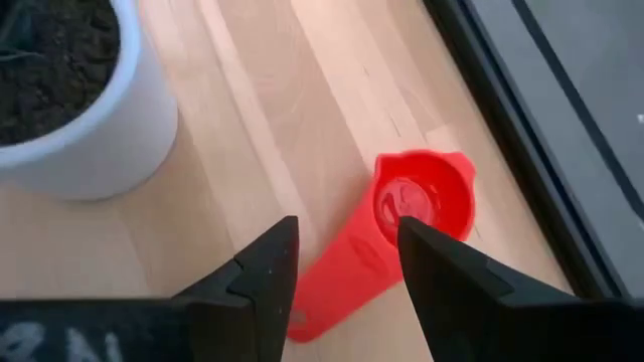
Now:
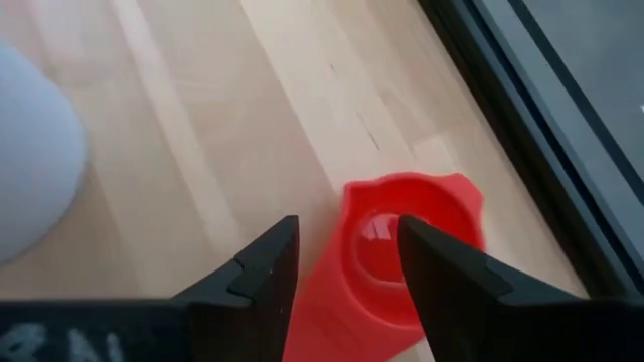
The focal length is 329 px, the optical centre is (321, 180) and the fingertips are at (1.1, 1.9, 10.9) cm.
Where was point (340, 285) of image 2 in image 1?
[374, 227]
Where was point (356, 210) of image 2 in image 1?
[385, 175]
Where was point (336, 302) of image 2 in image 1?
[371, 238]
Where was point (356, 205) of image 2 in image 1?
[385, 171]
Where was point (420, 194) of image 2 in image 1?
[431, 166]
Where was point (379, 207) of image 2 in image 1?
[402, 174]
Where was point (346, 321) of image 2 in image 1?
[378, 252]
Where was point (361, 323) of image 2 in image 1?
[388, 253]
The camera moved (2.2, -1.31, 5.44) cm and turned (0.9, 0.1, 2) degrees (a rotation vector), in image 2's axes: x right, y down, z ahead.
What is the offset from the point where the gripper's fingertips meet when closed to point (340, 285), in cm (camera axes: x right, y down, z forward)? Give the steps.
Same point in image 1: (374, 227)
Lens distortion: small
Without the rotation = (374, 227) rotated by (-0.9, -0.1, -2) degrees = (375, 230)
Shift in y = 230 - 285 = -55 px
Pixels from centre = 230 - 180 = 50 px
Depth = (focal length * move down - pixels from centre * move ahead) / shift = (329 * (-1.31) - 50 * 5.44) / (-55) = (-430.99 - 272) / (-55) = -702.99 / (-55) = 12.8 cm
Right of the camera = (x - centre x) * depth / focal length = (340 - 321) * 12.8 / 329 = 0.7 cm
Down from the camera = (y - centre y) * depth / focal length = (285 - 180) * 12.8 / 329 = 4.1 cm
Offset = (right, down, depth) - fingertips = (0.7, 4.1, 12.8) - (1.1, 1.9, 10.9) = (-0.4, 2.2, 1.9) cm
Would closing now pinch that exact spot? no
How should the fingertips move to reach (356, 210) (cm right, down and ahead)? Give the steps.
Same point in image 1: (385, 175)
Lens distortion: small
Without the rotation = (385, 175) rotated by (-0.9, -0.1, -2) degrees = (384, 178)
Shift in y = 178 - 210 = -32 px
Pixels from centre = 178 - 180 = -2 px
Depth = (focal length * move down - pixels from centre * move ahead) / shift = (329 * (-1.31) - (-2) * 5.44) / (-32) = (-430.99 - (-10.88)) / (-32) = -420.11 / (-32) = 13.1 cm
Right of the camera = (x - centre x) * depth / focal length = (356 - 321) * 13.1 / 329 = 1.4 cm
Down from the camera = (y - centre y) * depth / focal length = (210 - 180) * 13.1 / 329 = 1.2 cm
Offset = (right, down, depth) - fingertips = (1.4, 1.2, 13.1) - (1.1, 1.9, 10.9) = (0.3, -0.7, 2.2) cm
Would closing now pinch that exact spot? no
